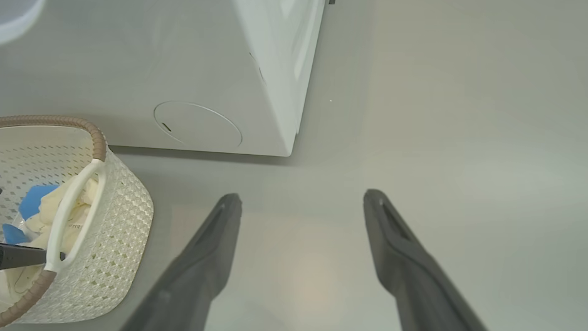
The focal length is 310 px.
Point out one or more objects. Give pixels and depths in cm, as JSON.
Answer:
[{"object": "white washing machine", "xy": [279, 30], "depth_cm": 31.4}, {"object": "basket", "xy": [116, 230], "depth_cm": 34.5}]

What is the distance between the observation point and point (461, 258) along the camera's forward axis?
13.55 inches

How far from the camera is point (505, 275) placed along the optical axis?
1.078 feet

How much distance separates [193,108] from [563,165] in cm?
45.8

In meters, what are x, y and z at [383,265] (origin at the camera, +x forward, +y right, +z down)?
(0.086, 0.025, 0.028)

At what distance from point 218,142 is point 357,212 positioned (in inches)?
7.89

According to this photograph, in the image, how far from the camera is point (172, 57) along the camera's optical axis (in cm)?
28.0

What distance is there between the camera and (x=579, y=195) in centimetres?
35.3

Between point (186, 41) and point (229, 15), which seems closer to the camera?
point (229, 15)

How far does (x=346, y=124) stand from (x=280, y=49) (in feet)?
0.559

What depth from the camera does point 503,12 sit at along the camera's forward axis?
507 mm

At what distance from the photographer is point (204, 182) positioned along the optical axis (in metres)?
0.450

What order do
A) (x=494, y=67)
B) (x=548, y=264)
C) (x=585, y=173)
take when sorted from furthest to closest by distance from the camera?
(x=494, y=67), (x=585, y=173), (x=548, y=264)

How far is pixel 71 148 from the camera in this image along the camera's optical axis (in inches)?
15.72

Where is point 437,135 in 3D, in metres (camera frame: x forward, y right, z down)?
(0.421, 0.199, -0.042)

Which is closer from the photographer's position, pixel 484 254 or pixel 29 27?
pixel 29 27

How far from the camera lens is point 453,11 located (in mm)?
527

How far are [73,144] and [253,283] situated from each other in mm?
283
